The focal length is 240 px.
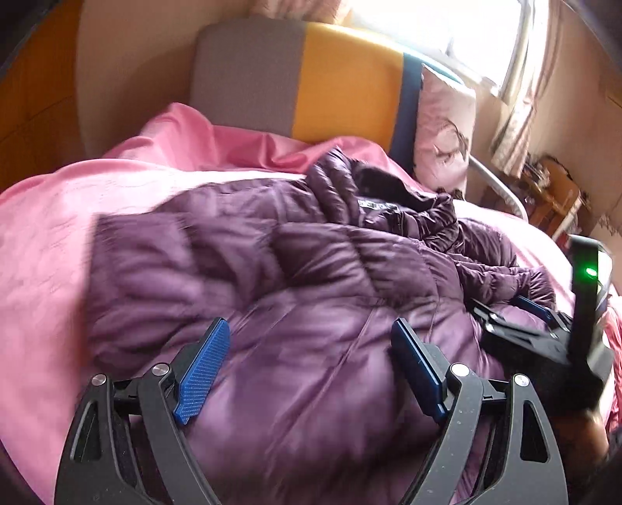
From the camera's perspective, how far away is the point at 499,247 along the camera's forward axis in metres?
0.233

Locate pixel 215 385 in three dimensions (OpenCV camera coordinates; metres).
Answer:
(-0.041, 0.056, 0.090)

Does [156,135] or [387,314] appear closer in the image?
[387,314]

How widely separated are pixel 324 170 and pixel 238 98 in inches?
25.28

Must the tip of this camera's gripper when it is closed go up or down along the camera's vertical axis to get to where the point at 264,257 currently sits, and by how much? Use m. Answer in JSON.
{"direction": "up", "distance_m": 0.036}

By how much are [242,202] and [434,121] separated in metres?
0.841

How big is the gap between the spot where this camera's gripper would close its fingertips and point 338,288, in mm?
26

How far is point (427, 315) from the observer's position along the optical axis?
0.140m

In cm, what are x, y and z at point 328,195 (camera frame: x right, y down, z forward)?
(1.7, -5.6, 20.9)

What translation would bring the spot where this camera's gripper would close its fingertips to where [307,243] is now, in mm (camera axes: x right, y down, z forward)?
(-1, -44, 16)

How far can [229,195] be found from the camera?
0.197m

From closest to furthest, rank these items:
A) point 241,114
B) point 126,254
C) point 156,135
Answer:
point 126,254
point 156,135
point 241,114

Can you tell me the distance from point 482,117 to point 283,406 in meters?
1.678

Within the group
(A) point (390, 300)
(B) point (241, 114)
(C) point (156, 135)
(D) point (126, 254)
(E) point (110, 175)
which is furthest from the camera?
(B) point (241, 114)

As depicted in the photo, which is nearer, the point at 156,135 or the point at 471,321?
the point at 471,321

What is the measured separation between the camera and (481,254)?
0.229 m

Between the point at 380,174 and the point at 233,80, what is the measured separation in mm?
666

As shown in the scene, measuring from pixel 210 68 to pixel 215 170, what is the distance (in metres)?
0.367

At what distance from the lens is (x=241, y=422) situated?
7.6 centimetres

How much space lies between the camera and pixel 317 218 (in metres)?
0.201

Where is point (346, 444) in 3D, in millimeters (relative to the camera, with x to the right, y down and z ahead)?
(15, 75, 76)

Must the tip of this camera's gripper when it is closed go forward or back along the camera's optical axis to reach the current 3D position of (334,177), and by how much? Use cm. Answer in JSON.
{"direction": "forward", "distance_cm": 8.8}

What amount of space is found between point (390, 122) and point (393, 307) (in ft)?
2.820

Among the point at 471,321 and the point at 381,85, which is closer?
the point at 471,321

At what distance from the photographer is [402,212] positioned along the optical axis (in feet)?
0.708

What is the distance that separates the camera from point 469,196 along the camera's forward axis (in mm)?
1426

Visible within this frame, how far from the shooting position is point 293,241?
5.77 inches
